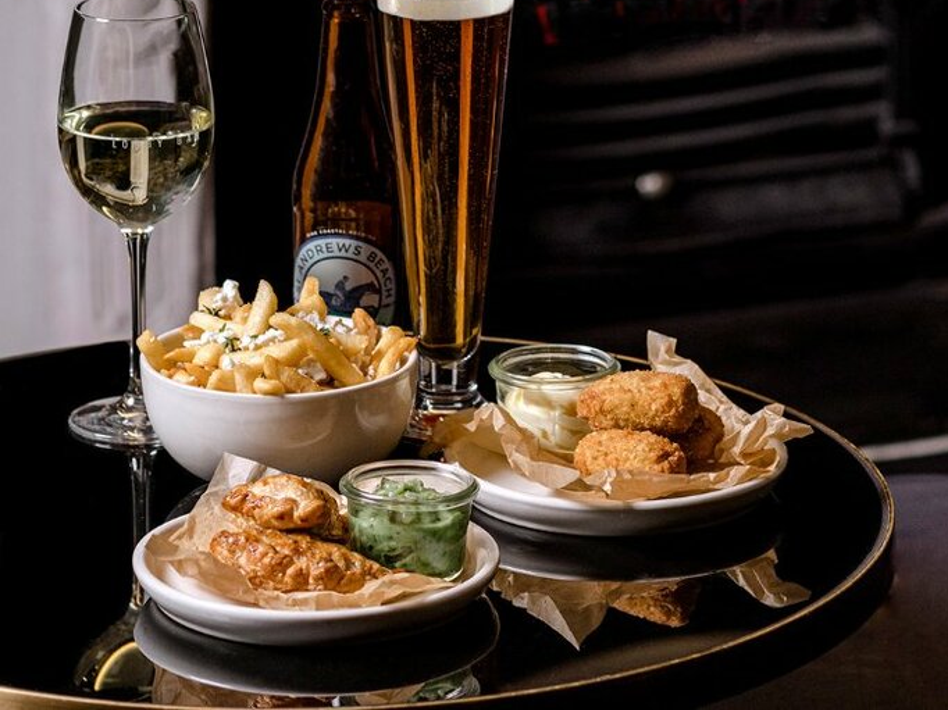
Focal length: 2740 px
Operator: Distance from camera: which is greater, the white plate near (307, 623) or the pilsner glass near (445, 150)?
Robot: The pilsner glass lies farther out.
Operator: Depth to the beer bottle near (349, 168), please.
Robot: It's roughly 4.8 ft from the lens.
